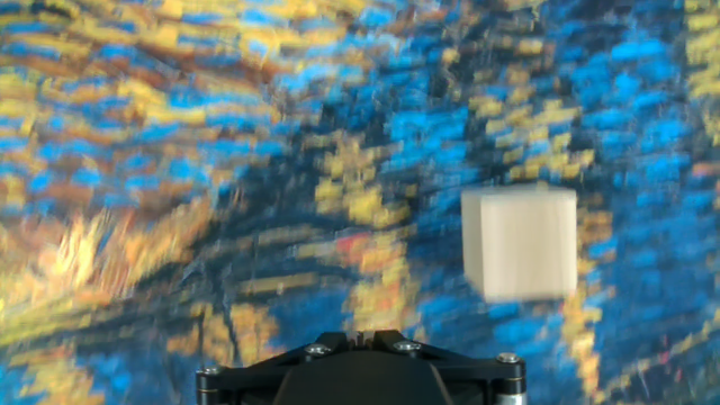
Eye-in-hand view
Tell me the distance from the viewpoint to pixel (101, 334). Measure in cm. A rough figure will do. ~38 cm
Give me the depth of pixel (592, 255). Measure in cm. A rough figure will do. ~38 cm
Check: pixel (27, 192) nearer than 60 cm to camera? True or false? true
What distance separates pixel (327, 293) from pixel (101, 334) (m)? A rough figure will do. ~0.17 m
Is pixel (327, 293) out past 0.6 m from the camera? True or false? false
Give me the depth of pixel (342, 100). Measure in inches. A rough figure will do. ~14 in
